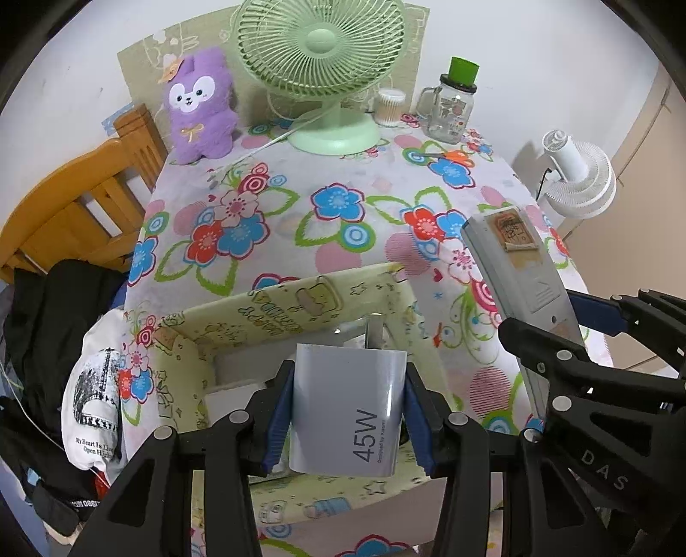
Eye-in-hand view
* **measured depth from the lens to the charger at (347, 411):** 3.8 inches
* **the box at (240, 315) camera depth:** 7.3 inches
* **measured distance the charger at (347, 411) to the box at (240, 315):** 4.9 inches
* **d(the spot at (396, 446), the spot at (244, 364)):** 7.4 inches
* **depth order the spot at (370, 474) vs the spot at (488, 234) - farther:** the spot at (488, 234)
